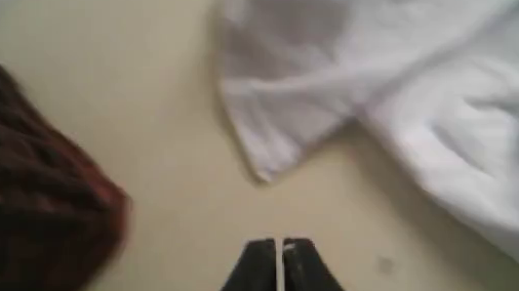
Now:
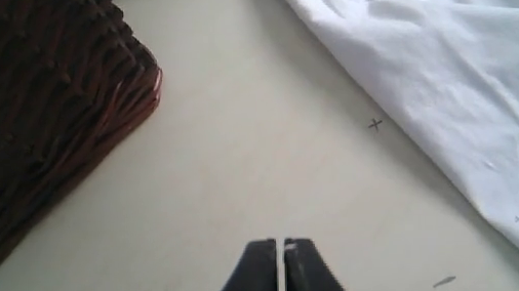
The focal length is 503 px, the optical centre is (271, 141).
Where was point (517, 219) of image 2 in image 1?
out of view
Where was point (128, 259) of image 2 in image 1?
out of view
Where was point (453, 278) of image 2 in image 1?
out of view
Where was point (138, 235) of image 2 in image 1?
out of view
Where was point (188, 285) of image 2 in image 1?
out of view
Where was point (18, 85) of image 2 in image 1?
out of view
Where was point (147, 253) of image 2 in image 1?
out of view
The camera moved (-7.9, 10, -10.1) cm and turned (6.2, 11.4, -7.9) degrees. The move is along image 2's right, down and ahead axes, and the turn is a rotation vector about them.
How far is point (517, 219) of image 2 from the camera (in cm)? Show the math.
In image 1: out of view, so can't triangulate
Depth ≈ 28.9 cm
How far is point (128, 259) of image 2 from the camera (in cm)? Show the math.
In image 1: out of view, so can't triangulate
Depth ≈ 32.7 cm
